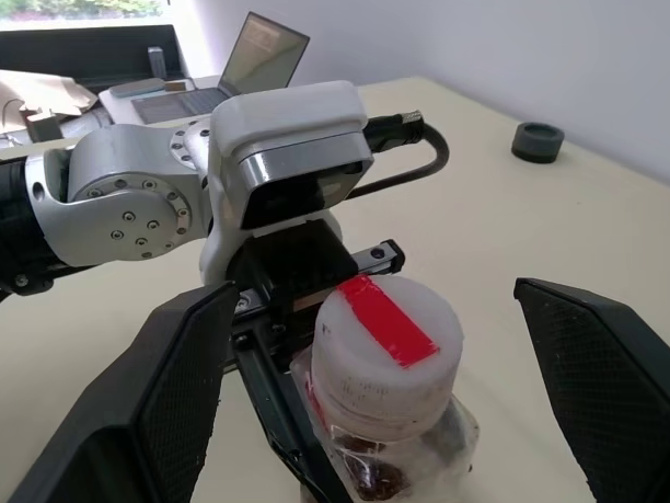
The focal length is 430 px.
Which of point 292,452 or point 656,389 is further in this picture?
point 292,452

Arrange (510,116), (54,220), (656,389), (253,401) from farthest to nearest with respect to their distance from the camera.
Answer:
(510,116)
(54,220)
(253,401)
(656,389)

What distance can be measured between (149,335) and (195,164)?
0.539 ft

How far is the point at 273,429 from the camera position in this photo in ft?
0.47

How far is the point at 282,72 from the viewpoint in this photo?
1015 millimetres

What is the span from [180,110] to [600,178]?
3.038ft

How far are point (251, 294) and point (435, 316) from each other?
75 millimetres

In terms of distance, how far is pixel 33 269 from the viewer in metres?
0.22

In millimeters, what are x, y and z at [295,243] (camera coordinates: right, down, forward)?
(-16, -3, 175)

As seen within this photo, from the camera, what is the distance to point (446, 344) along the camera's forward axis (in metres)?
0.11

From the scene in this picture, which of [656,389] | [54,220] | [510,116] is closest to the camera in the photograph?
[656,389]

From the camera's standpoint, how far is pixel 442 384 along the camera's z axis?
111mm

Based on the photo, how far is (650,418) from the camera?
6.1 cm

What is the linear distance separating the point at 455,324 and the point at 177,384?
78mm

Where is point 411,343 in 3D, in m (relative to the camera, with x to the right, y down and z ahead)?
(0.020, 0.024, 0.114)

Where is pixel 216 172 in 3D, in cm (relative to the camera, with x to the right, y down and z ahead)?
(-4.2, -2.8, 15.3)

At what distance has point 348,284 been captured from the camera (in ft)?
0.44

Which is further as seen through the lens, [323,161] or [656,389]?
[323,161]

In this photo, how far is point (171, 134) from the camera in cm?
23.4

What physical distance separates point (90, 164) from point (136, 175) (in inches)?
0.98

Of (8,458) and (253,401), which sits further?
(8,458)

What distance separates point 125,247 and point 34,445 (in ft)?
0.49

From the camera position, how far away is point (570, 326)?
0.267ft
